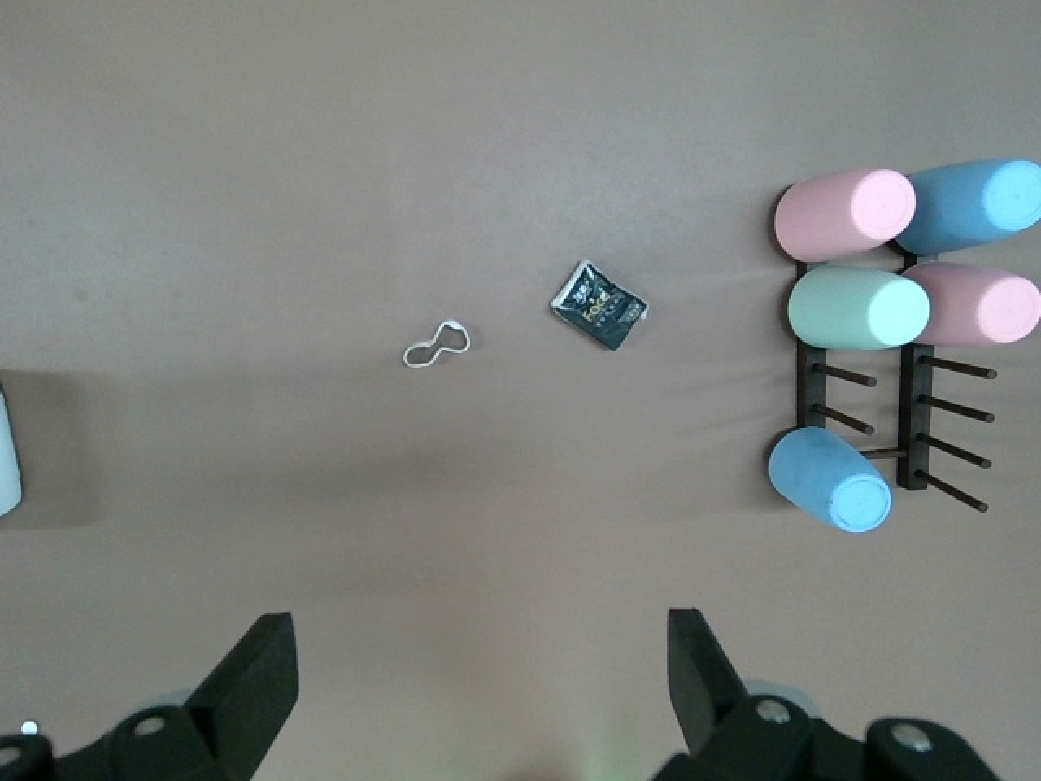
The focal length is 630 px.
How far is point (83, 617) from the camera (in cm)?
65.3
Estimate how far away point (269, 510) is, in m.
0.636
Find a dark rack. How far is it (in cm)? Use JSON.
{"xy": [916, 440], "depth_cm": 61.5}
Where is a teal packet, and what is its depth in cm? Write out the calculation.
Position in the image: (591, 301)
Edge pixels: (567, 283), (629, 329)
Size in the image = √((629 − 567)² + (329 − 283)²) = 77 px
Actual size ≈ 7.4 cm
Distance = focal length × actual size ÷ size in the image = 630 × 7.4 ÷ 77 = 60.5 cm
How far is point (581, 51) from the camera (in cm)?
56.4
